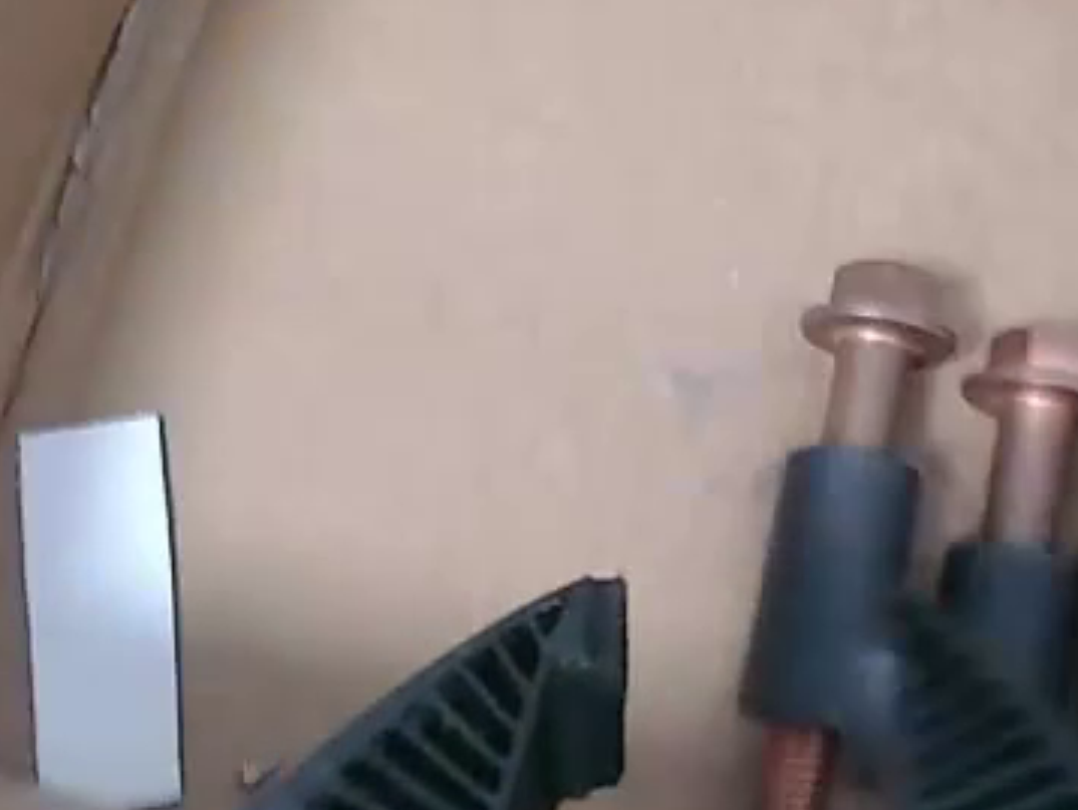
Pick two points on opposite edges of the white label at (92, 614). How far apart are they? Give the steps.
Actual size ≈ 1.9 cm
Edges: (29, 619), (179, 609)
Apparent size = √((179 - 29)² + (619 - 609)²) = 150 px
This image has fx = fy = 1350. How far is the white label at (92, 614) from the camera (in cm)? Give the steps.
Distance = focal length × actual size / apparent size = 1350 × 1.9 / 150 = 17.1 cm
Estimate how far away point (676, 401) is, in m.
0.19
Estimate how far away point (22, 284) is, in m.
0.18
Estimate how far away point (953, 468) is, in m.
0.18
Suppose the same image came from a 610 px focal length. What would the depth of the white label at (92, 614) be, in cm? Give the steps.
Distance = focal length × actual size / apparent size = 610 × 1.9 / 150 = 7.7 cm
